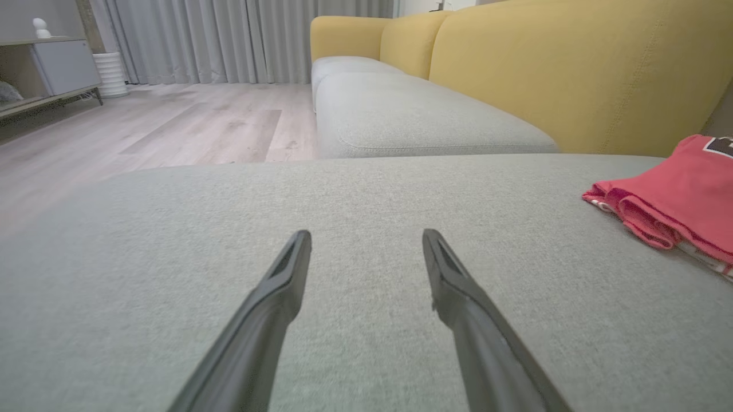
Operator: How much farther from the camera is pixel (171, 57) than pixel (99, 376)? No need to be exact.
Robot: 2.8 meters.
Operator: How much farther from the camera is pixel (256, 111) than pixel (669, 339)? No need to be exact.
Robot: 1.9 meters.
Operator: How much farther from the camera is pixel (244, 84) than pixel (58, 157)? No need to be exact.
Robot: 1.8 meters.
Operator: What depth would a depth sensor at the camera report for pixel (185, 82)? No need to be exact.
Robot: 3.0 meters.
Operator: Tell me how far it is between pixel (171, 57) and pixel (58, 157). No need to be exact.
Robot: 2.2 meters.
